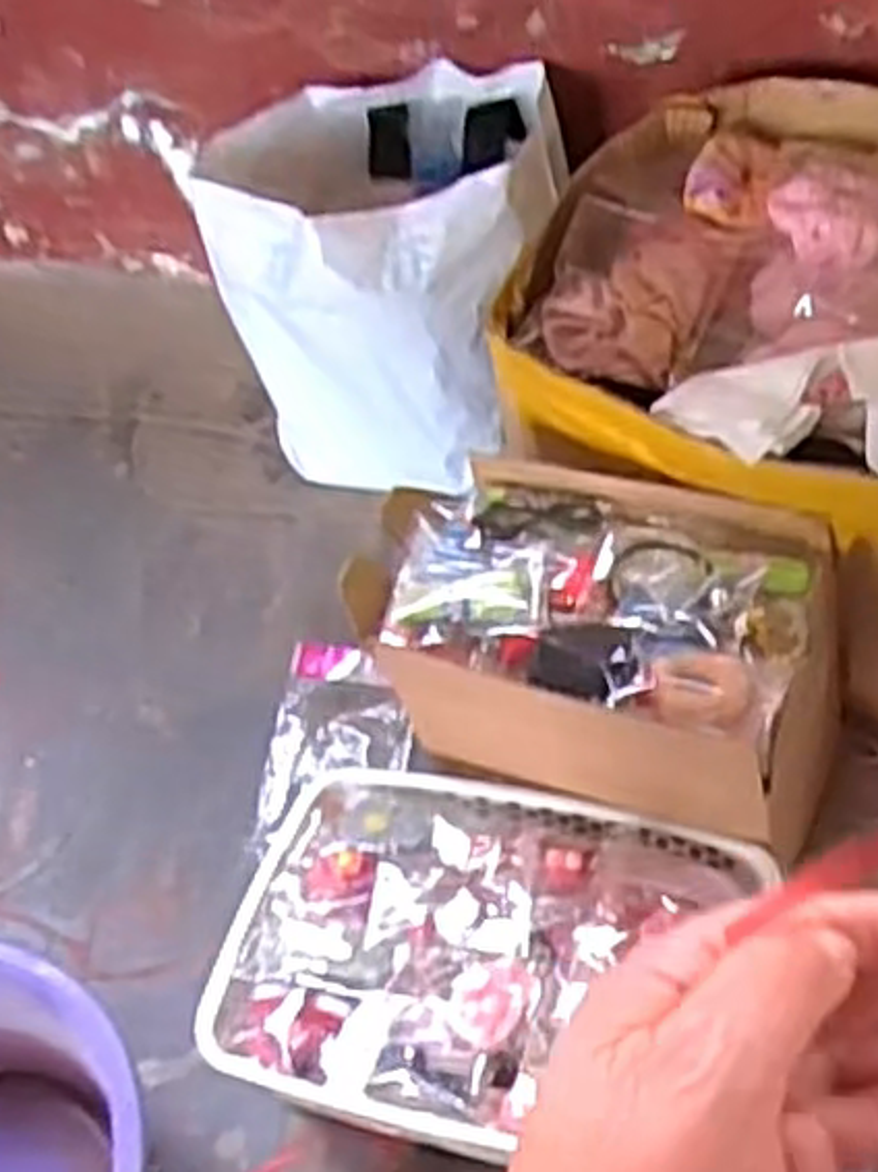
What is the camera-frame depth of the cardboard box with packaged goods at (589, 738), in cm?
78.3
